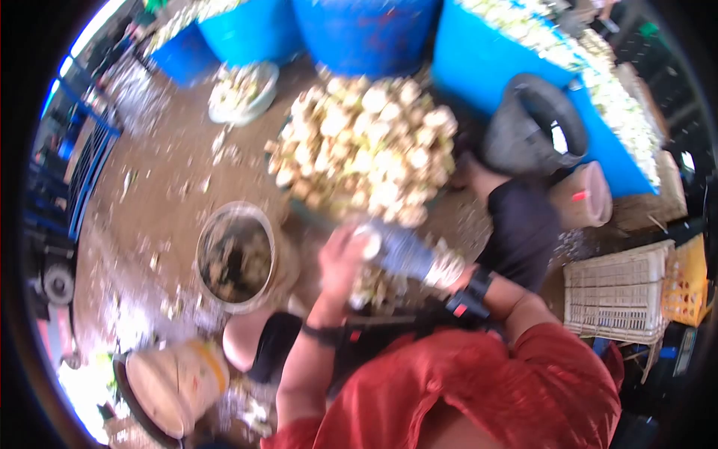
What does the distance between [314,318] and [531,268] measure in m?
0.396

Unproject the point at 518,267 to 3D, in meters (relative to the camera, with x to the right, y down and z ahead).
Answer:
(0.265, 0.072, 0.357)

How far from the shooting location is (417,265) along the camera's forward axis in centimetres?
36.4

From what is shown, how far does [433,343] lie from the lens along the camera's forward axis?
0.268 metres

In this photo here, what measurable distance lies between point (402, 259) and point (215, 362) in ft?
2.515

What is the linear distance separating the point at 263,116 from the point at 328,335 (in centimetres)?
90.6

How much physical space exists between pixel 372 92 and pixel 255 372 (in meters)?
0.622

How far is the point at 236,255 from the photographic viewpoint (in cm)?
62.5

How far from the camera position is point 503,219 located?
16.59 inches

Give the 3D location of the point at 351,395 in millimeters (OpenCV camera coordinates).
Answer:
(-30, 217, 238)

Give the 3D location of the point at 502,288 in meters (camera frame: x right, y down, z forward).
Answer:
(0.209, 0.099, 0.322)

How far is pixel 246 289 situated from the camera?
60.9 cm

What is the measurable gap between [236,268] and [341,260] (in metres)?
0.469

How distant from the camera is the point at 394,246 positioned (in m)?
0.356

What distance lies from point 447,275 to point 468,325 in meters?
0.094

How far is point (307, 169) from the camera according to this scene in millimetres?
540

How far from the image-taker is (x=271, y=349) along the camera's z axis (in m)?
0.324

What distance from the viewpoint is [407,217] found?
0.528 metres

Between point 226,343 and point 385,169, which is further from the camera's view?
point 385,169
